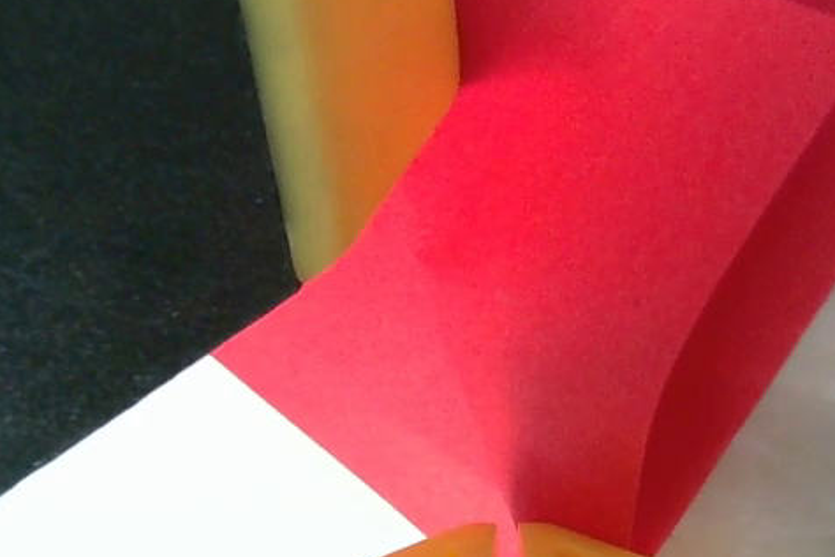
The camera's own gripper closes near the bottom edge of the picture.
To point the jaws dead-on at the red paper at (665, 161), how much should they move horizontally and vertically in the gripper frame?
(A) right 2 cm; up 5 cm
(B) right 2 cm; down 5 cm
A
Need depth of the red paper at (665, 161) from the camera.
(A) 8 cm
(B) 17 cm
A
